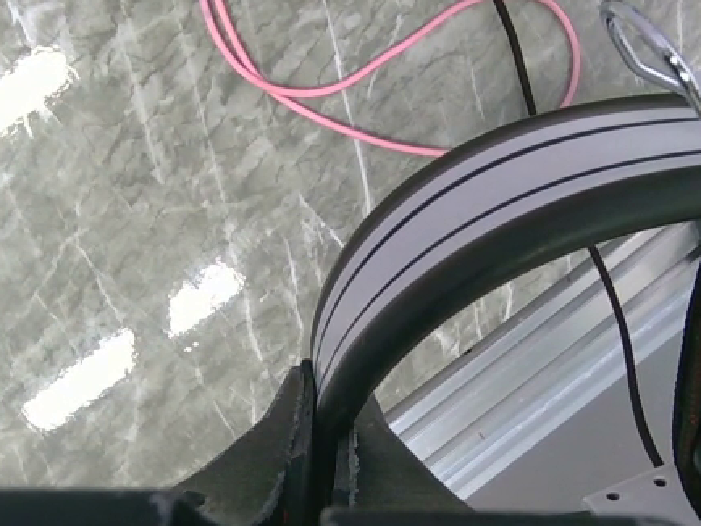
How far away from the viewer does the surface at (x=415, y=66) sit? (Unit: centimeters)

~35.7 cm

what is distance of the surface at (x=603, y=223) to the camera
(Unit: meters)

~0.091 m

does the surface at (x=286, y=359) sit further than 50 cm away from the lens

nope

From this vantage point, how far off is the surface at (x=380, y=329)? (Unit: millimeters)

~99 mm

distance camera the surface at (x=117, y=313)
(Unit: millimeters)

~346 mm

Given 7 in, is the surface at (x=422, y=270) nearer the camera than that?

yep

